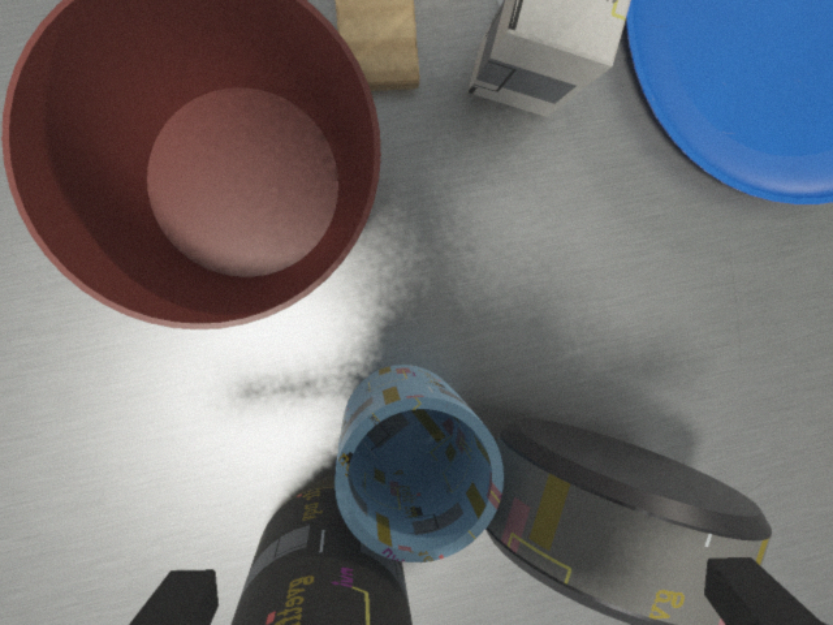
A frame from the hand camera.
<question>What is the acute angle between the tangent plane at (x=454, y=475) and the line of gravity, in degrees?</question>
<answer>1</answer>
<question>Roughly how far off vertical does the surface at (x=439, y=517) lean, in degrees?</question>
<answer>0</answer>
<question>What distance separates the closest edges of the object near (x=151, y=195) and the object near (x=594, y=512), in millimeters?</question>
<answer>75</answer>
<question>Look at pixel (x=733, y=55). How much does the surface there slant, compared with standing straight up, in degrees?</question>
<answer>90</answer>
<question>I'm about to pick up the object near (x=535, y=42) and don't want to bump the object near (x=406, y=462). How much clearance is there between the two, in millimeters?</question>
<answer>102</answer>
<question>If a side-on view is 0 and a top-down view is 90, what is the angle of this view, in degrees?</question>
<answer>83</answer>
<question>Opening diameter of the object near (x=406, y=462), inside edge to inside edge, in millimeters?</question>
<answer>41</answer>
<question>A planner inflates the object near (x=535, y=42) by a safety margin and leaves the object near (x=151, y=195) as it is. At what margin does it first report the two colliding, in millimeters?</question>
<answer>43</answer>
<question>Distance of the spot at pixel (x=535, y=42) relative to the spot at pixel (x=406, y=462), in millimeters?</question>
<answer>151</answer>
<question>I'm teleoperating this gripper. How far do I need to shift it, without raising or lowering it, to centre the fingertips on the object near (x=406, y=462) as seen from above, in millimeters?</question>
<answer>6</answer>
